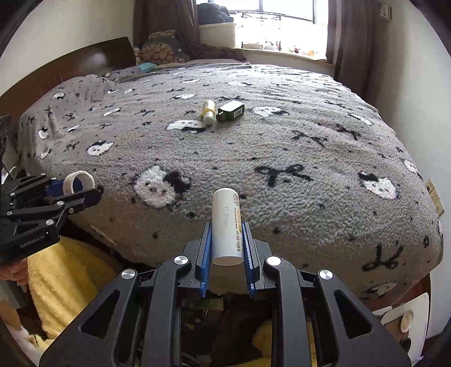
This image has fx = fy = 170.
Question: For a 3 centimeters opening, is the white tube @ <226, 217> narrow enough? Write 1 for yes and 0 for no.
Answer: 1

Question: If I'm looking through this camera, how far away is the gray fuzzy blanket @ <327, 185> (cm)? Digits only.
Answer: 22.5

Question: Find the distance between the green bottle @ <234, 108> and the white tube @ <226, 217>. In cm, please. Digits only.
Answer: 33.4

Question: What depth does the camera see the green bottle @ <234, 108> at (cm)? Digits only.
Answer: 37.8

